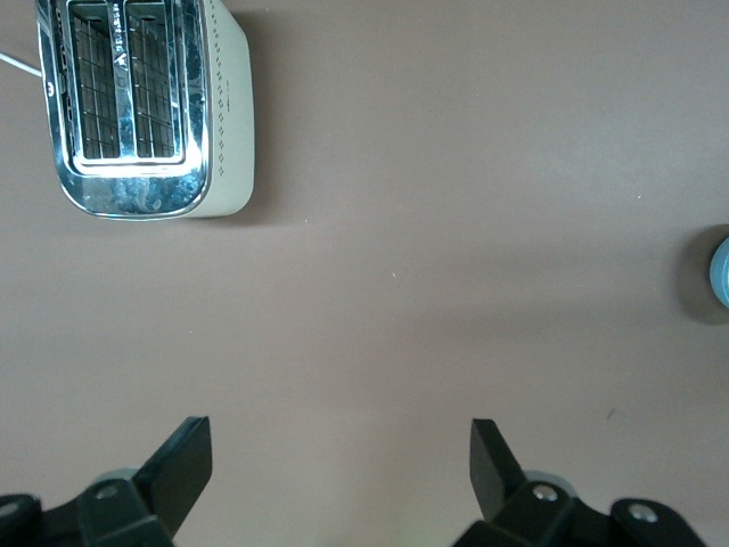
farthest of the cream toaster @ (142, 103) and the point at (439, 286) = The point at (439, 286)
